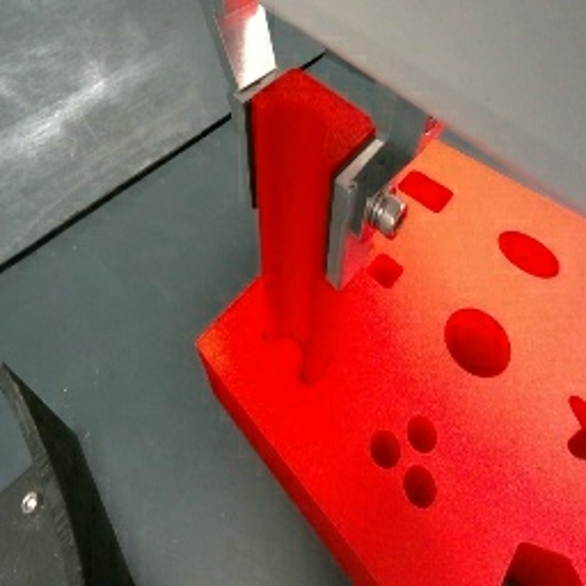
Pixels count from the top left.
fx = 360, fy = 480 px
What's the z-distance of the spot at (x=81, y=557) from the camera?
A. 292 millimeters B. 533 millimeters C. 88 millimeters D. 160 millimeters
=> D
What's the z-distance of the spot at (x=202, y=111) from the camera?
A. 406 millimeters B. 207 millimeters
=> A
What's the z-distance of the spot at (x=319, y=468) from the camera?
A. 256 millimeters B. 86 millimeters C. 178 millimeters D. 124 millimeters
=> C
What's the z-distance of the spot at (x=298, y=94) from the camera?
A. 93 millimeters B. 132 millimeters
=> B
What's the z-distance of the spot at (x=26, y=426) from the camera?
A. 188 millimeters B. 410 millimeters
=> A
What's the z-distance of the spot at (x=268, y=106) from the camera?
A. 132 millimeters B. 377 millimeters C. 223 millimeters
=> A
